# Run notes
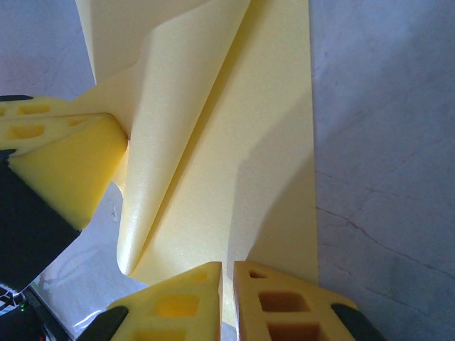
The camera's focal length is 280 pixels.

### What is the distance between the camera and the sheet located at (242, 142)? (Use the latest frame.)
0.078m

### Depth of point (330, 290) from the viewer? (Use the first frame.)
0.071m

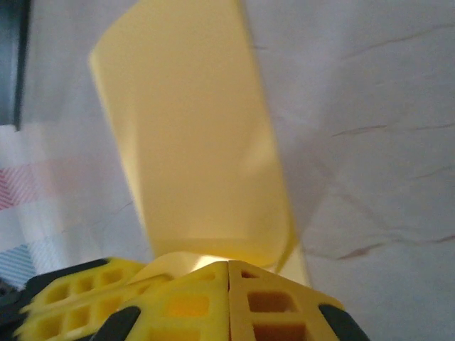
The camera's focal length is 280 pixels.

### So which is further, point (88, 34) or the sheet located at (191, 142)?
Point (88, 34)

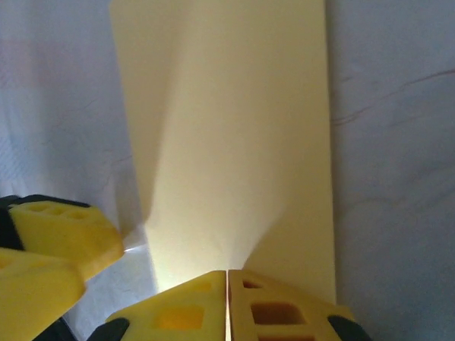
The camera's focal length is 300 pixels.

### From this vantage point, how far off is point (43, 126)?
0.227m

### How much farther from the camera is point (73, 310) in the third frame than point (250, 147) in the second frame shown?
0.224m

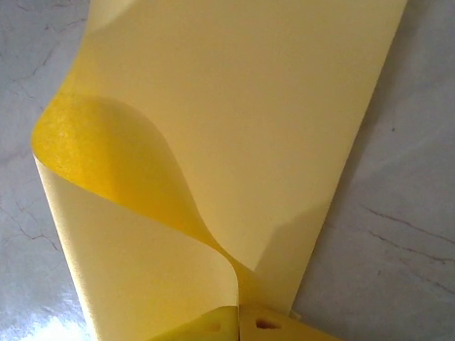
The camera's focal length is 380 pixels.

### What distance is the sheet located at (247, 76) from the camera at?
0.085m

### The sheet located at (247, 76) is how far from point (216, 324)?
0.055m

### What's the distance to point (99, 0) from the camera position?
0.116m

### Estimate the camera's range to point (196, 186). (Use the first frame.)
0.095m

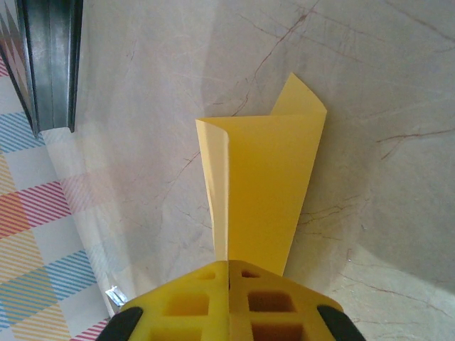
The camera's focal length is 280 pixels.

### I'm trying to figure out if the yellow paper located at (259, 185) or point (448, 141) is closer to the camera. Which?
Point (448, 141)

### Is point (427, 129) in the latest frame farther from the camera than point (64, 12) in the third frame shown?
No

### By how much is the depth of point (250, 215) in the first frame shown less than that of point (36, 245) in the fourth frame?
0.077m

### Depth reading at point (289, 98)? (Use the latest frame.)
0.097m

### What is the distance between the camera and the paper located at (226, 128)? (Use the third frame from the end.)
0.090m

